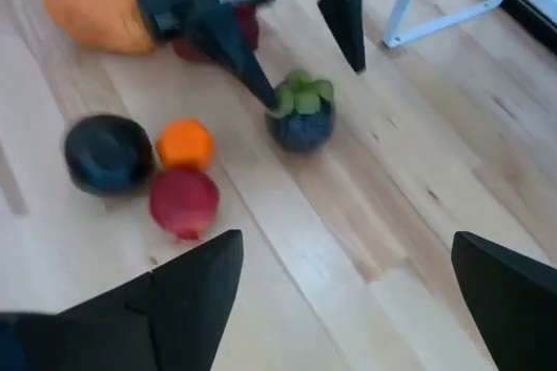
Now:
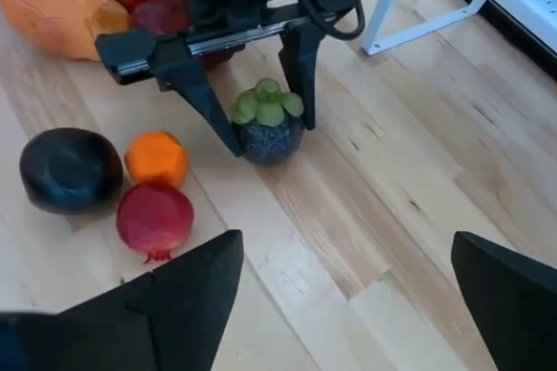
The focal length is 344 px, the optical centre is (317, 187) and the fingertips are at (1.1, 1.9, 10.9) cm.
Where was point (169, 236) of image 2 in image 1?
[197, 217]
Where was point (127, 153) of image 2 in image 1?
[159, 140]
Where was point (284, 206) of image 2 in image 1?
[305, 193]
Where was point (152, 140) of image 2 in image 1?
[183, 126]
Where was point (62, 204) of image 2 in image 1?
[100, 185]
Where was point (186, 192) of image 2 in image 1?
[212, 176]
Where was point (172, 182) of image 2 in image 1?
[200, 166]
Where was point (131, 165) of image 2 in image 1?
[163, 150]
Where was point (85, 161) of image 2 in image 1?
[122, 145]
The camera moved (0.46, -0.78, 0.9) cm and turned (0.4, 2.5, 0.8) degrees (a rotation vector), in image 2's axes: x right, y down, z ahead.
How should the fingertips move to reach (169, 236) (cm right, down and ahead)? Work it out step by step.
Match in image 1: (197, 217)
Lens distortion: small
With the camera's turn undone = (197, 217) rotated by (-0.4, -2.5, -0.8) degrees = (180, 222)
Parallax in y = 222 − 236 = -14 px
Pixels from centre = 222 − 187 = 35 px
Depth = (focal length × move down − pixels from centre × move ahead) / parallax = (344 × (-0.78) − 35 × 0.9) / (-14) = (-268.32 − 31.5) / (-14) = -299.82 / (-14) = 21.4 cm
Right of the camera = (x − centre x) × depth / focal length = (169 − 317) × 21.4 / 344 = -9.2 cm
Down from the camera = (y − centre y) × depth / focal length = (236 − 187) × 21.4 / 344 = 3.0 cm
From the fingertips = (right, down, depth) − fingertips = (-9.2, 3.0, 21.4) − (1.1, 1.9, 10.9) = (-10.3, 1.1, 10.5) cm
Would closing now pinch that exact spot? no
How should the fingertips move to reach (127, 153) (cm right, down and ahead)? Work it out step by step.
Match in image 1: (159, 140)
Lens distortion: small
With the camera's turn undone = (159, 140) rotated by (-0.4, -2.5, -0.8) degrees = (140, 144)
Parallax in x = 140 − 127 = 13 px
Pixels from centre = 140 − 317 = -177 px
Depth = (focal length × move right − pixels from centre × move ahead) / parallax = (344 × 0.46 − (-177) × 0.9) / 13 = (158.24 − (-159.3)) / 13 = 317.54 / 13 = 24.4 cm
Right of the camera = (x − centre x) × depth / focal length = (127 − 317) × 24.4 / 344 = -13.5 cm
Down from the camera = (y − centre y) × depth / focal length = (153 − 187) × 24.4 / 344 = -2.4 cm
From the fingertips = (right, down, depth) − fingertips = (-13.5, -2.4, 24.4) − (1.1, 1.9, 10.9) = (-14.6, -4.3, 13.5) cm
Would closing now pinch that exact spot? no
